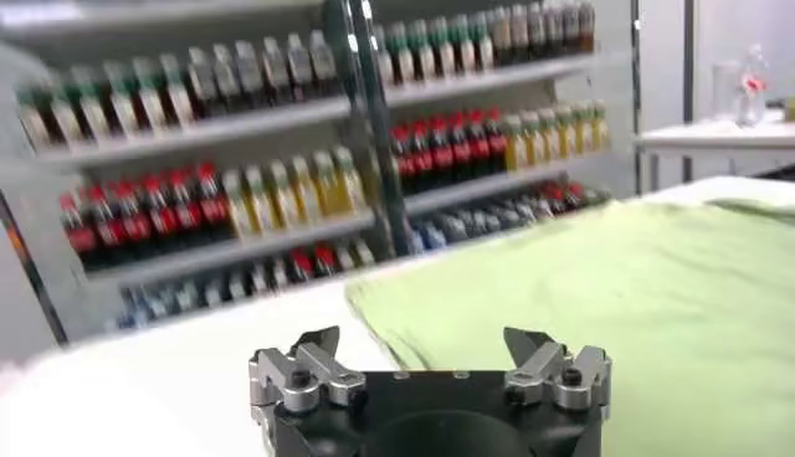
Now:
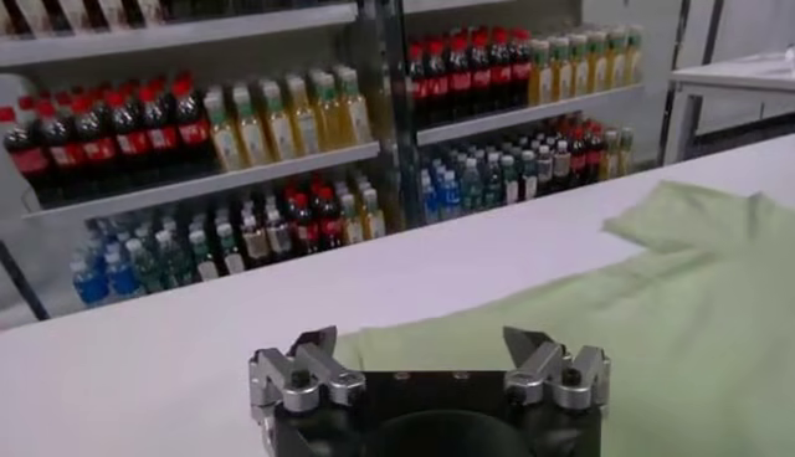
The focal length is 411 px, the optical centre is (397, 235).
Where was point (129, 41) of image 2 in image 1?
[166, 140]
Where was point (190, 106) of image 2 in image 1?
[212, 187]
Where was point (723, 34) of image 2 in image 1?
[699, 100]
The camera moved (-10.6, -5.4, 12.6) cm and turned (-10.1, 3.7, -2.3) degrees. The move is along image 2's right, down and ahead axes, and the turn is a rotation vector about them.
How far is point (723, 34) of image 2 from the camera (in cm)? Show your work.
Match in image 1: (699, 100)
Lens distortion: small
Corrected for the turn = (699, 100) rotated by (10.1, -3.7, 2.3) degrees = (687, 35)
Disparity in x = 687 - 723 = -36 px
Pixels from centre = 687 - 397 = 290 px
Depth = (focal length * move right - pixels from centre * move ahead) / disparity = (411 * (-10.6) - 290 * 12.6) / (-36) = (-4356.6 - 3654) / (-36) = -8010.6 / (-36) = 222.5 cm
